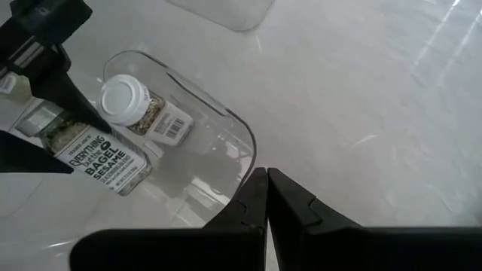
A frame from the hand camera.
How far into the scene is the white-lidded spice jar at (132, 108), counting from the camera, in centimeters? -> 20.7
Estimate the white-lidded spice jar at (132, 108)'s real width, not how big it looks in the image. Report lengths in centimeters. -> 3.8
